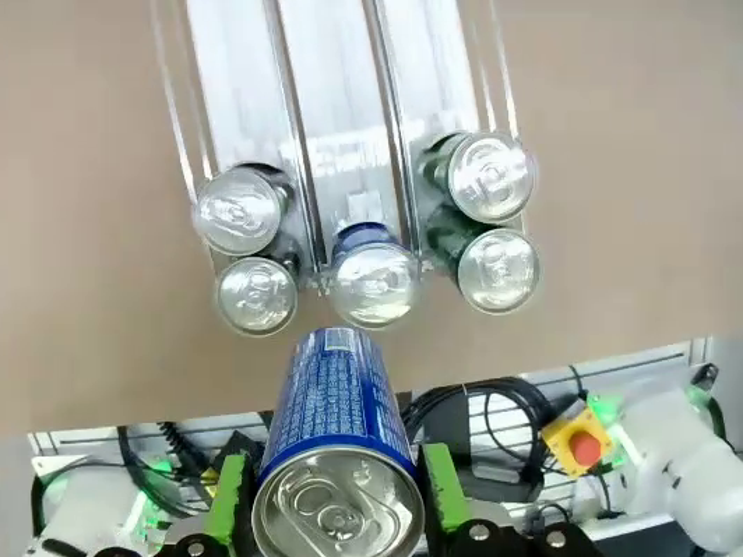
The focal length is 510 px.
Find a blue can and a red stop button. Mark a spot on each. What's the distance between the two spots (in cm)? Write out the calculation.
Blue can: at (337, 508), depth: about 13.2 cm
Red stop button: at (583, 441), depth: about 53.3 cm
Gap across the image: about 34.0 cm
Depth gap = 53.3 - 13.2 = 40.1 cm
Total distance = sqrt(gap across the image^2 + depth gap^2) = sqrt(34.0^2 + 40.1^2) = 52.6 cm
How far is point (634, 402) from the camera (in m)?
0.59
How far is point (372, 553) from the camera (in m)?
0.13
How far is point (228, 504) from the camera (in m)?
0.12
